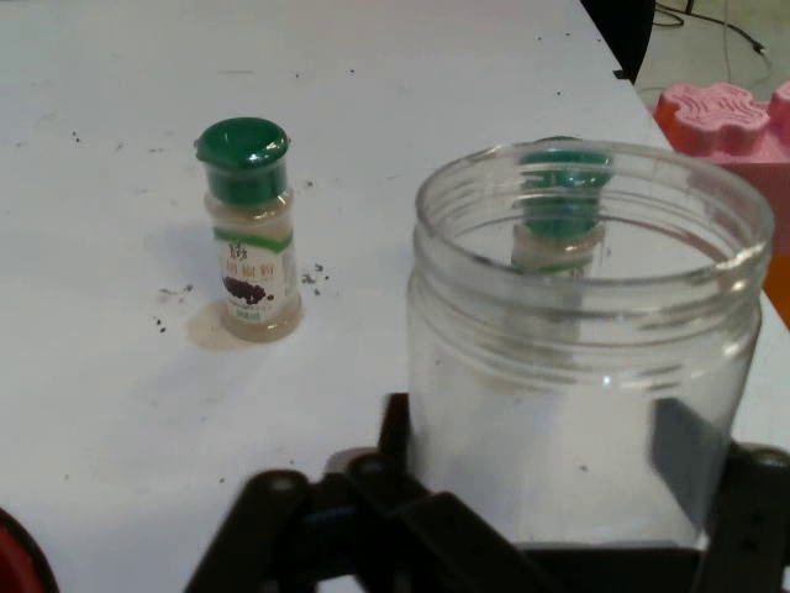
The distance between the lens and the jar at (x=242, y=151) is 30 centimetres.
